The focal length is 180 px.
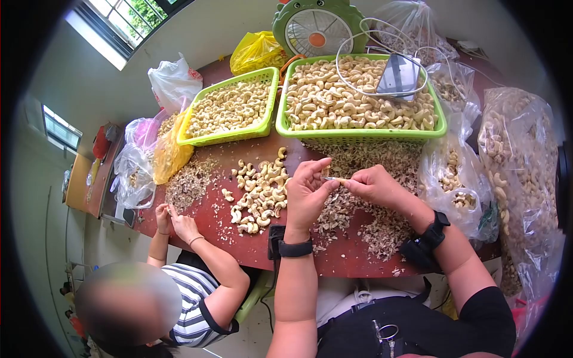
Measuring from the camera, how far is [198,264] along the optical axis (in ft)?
1.519

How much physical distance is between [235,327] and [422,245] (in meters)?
0.457

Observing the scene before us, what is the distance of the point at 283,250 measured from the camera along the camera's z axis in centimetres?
29.4

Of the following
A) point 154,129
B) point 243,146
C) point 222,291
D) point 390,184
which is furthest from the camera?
point 154,129

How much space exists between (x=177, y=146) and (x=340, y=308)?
651 millimetres

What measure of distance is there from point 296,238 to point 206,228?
282 mm

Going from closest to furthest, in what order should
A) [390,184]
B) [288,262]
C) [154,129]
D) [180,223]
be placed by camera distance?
[390,184], [288,262], [180,223], [154,129]

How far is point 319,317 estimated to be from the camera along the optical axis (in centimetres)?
35.3

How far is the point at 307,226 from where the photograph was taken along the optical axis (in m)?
0.287

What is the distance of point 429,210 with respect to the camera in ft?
0.779

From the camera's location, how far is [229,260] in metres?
0.370

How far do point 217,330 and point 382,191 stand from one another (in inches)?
16.85

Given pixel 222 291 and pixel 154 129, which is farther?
pixel 154 129

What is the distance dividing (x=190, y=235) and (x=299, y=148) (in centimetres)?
33.4

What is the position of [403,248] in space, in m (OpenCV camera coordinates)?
(0.203, 0.110, 0.277)

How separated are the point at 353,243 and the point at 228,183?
1.104ft

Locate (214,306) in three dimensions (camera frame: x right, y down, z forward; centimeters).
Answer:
(-16.3, 25.0, 30.3)

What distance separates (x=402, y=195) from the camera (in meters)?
0.252

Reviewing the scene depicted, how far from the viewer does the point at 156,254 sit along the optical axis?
0.436 metres

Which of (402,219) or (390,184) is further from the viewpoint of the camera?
(402,219)

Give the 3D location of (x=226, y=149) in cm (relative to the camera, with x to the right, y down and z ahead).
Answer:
(-18.9, -11.2, 50.7)

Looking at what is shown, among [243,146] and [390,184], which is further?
[243,146]

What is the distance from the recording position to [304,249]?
290mm
